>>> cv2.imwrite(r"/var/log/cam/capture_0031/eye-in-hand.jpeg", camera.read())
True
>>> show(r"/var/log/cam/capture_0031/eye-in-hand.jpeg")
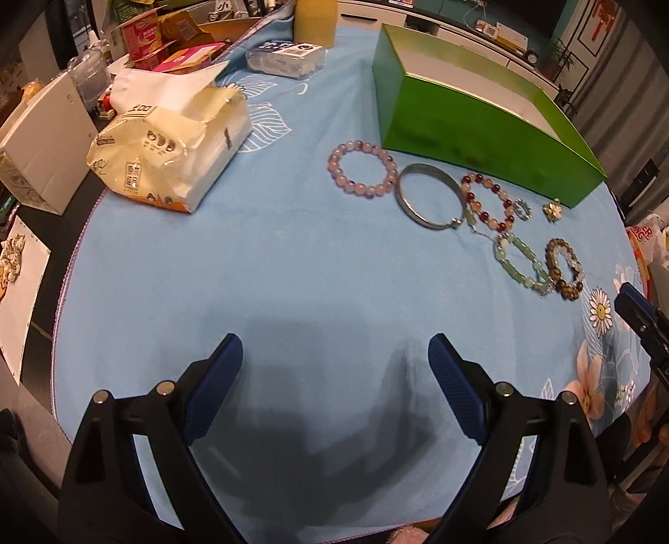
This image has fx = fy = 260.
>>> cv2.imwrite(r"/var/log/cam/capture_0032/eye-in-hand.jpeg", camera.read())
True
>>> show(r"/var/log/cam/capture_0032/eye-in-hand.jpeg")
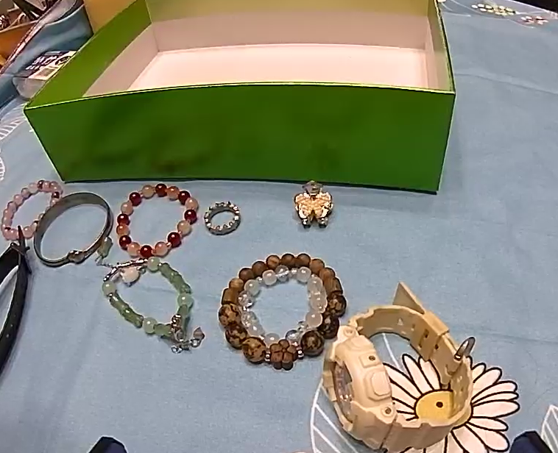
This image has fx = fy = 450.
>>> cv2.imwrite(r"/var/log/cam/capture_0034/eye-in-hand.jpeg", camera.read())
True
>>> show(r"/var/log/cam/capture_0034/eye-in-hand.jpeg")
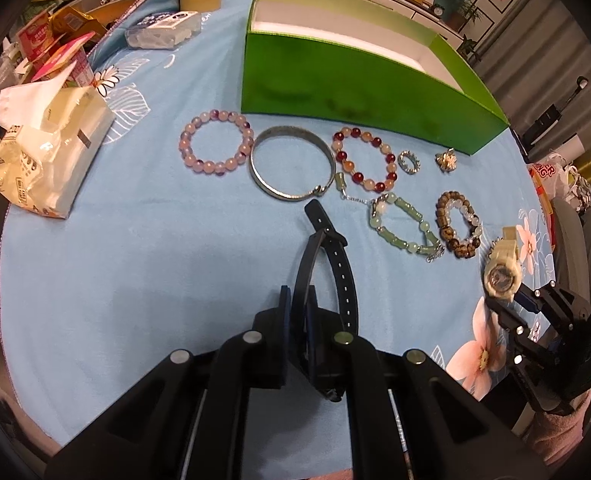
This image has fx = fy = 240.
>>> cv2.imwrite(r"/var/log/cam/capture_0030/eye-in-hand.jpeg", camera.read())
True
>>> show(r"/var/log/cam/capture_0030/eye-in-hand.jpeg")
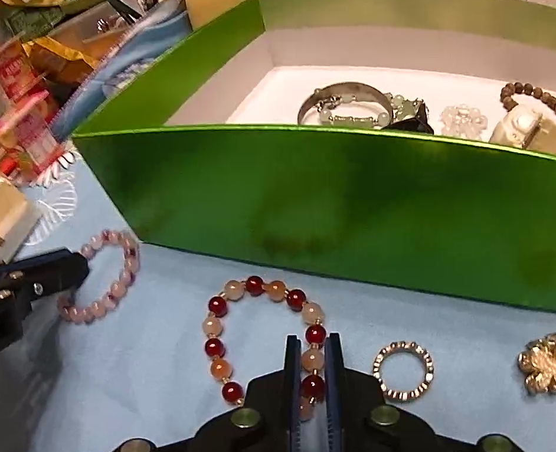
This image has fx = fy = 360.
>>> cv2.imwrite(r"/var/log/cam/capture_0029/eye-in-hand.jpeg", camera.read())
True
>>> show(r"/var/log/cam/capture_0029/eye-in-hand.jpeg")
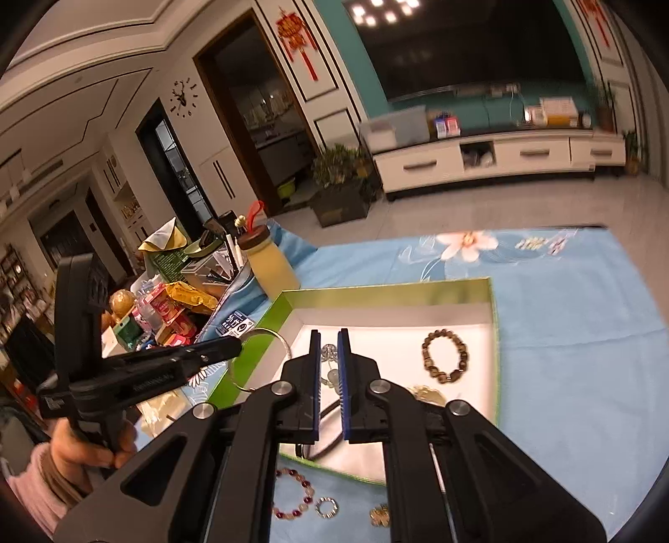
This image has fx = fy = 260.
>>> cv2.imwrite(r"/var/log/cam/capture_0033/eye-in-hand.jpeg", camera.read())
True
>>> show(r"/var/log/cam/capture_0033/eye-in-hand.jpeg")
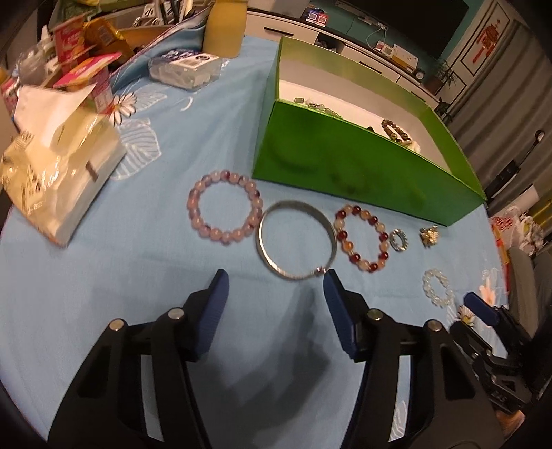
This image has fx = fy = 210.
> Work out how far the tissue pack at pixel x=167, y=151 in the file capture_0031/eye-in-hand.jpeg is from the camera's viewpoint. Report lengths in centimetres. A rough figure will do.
I'd estimate 12 centimeters.
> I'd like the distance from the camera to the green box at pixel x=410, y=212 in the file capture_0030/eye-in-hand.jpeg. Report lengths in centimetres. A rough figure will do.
It's about 10 centimeters away.
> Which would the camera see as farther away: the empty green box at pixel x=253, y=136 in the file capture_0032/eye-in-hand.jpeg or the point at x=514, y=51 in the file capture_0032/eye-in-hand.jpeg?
The point at x=514, y=51 in the file capture_0032/eye-in-hand.jpeg.
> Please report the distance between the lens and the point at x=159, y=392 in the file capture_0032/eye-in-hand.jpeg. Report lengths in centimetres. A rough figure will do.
I'd say 20 centimeters.
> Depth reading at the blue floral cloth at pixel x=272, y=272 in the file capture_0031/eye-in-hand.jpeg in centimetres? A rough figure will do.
The camera is 15 centimeters from the blue floral cloth at pixel x=272, y=272 in the file capture_0031/eye-in-hand.jpeg.
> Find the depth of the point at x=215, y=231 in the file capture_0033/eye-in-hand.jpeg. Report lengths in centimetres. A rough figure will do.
It's about 14 centimeters away.
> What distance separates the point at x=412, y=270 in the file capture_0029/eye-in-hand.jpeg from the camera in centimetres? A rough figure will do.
About 41 centimeters.
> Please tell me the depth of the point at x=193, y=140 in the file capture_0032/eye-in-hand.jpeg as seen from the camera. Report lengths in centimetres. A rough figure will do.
It's roughly 27 centimeters from the lens.
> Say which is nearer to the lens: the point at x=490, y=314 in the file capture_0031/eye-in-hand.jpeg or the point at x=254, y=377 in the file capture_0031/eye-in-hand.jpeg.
Pretty sure it's the point at x=254, y=377 in the file capture_0031/eye-in-hand.jpeg.
